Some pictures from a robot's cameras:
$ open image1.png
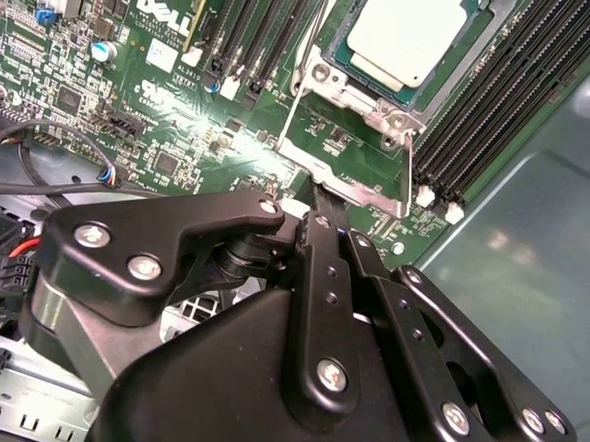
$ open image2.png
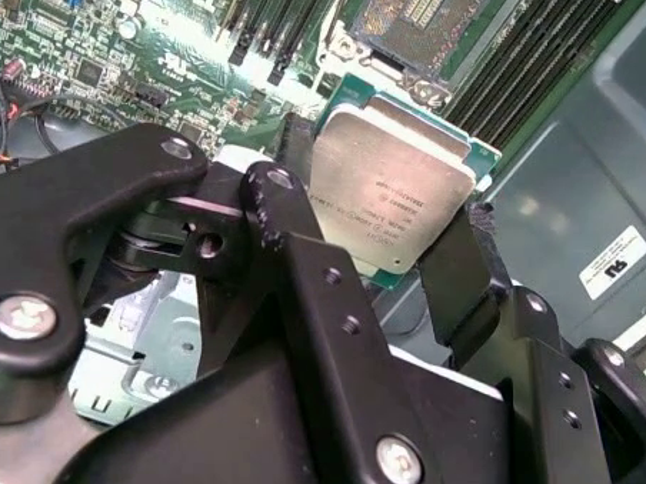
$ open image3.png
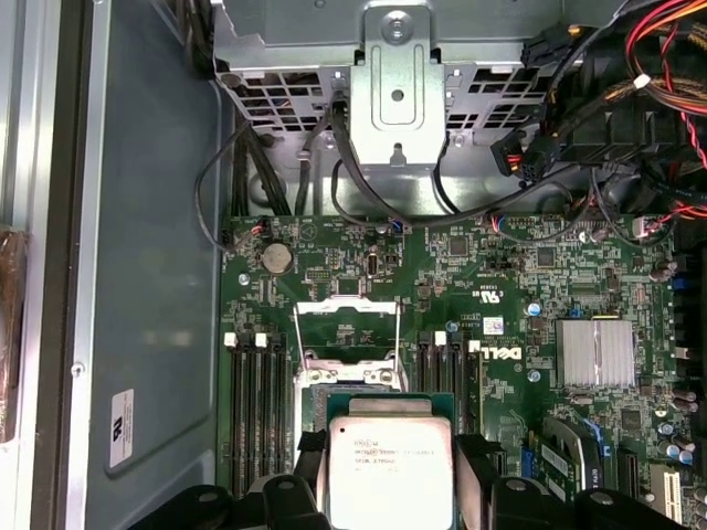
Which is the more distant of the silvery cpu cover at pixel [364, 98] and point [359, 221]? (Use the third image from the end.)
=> Point [359, 221]
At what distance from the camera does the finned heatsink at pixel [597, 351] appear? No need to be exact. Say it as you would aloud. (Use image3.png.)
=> Twenty-eight centimetres
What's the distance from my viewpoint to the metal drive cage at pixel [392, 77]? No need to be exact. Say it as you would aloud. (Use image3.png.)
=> Twenty-two centimetres
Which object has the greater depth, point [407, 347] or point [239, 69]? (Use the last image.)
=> Point [407, 347]
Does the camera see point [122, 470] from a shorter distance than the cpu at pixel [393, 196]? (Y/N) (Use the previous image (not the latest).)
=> Y
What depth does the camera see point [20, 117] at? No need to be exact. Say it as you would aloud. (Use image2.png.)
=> Thirty centimetres
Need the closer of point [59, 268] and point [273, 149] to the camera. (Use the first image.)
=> Point [59, 268]
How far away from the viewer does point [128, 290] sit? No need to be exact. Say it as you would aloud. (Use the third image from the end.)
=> Six centimetres
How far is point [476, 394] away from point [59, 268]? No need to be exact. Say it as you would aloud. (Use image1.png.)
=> Ten centimetres
